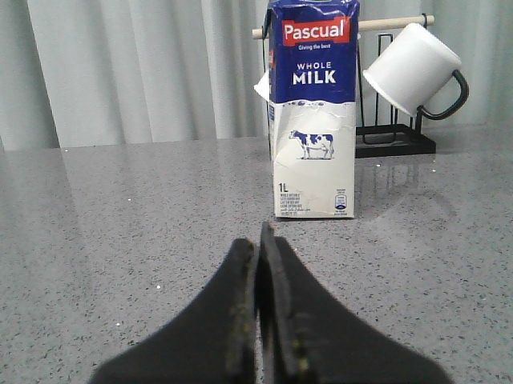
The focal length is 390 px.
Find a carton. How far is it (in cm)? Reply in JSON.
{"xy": [313, 32], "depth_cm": 31.7}
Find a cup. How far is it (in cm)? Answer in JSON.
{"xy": [418, 64], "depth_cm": 47.6}
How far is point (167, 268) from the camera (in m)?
0.31
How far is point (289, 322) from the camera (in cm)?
6.9
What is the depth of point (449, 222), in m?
0.35
